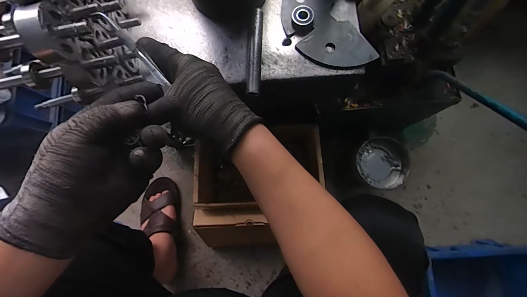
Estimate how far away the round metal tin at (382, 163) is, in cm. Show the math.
Opposite edges: (355, 163), (410, 163)
Real size ≈ 13.3 cm
Apparent size = 410 - 355 = 55 px
Focal length ≈ 260 px
Distance = focal length * real size / apparent size = 260 * 13.3 / 55 = 62.9 cm
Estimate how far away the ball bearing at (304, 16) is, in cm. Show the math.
Opposite edges: (291, 15), (314, 15)
Real size ≈ 3.7 cm
Apparent size = 314 - 291 = 23 px
Distance = focal length * real size / apparent size = 260 * 3.7 / 23 = 41.8 cm
